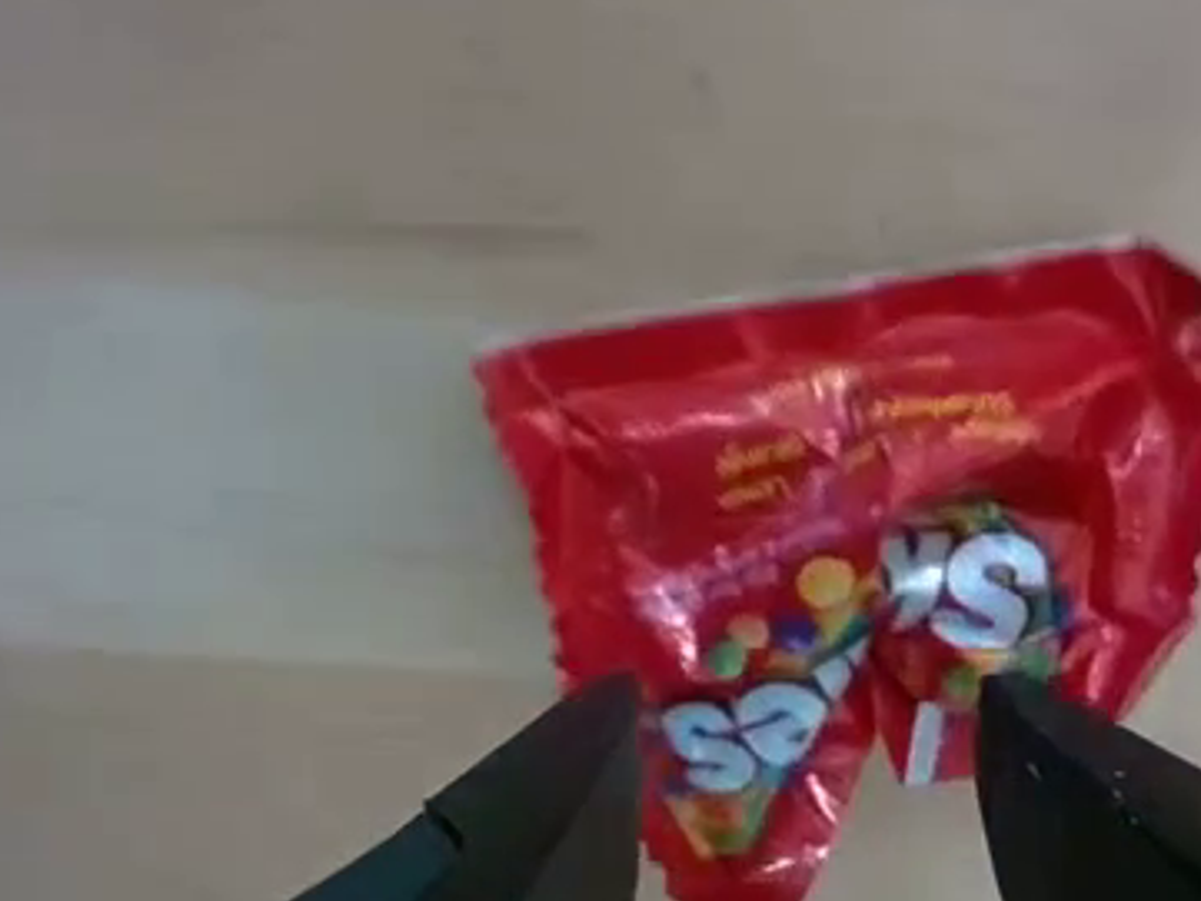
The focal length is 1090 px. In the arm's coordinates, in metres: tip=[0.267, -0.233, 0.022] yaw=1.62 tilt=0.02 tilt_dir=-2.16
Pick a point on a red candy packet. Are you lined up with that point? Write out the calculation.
Red candy packet: pixel (883, 626)
Spot straight below the gripper: (835, 690)
Offset right in the image ≈ 0.004 m
Offset up in the image ≈ 0.007 m
Image right, in the arm's axes = (cos(yaw), sin(yaw)) = (cos(1.62), sin(1.62)) = (-0.049, 0.999)
Image up, in the arm's axes = (-sin(yaw), cos(yaw)) = (-0.999, -0.049)
Move = offset right * image right + offset up * image up = 0.004 * (-0.049, 0.999) + 0.007 * (-0.999, -0.049) = (-0.007, 0.004) m
Target = tip + move = (0.267, -0.233) + (-0.007, 0.004) = (0.260, -0.229) m
Length of the move = sqrt((-0.007)^2 + 0.004^2) = 0.008 m
Lined up (within 0.02 m)? 0.008 < 0.02, so yes
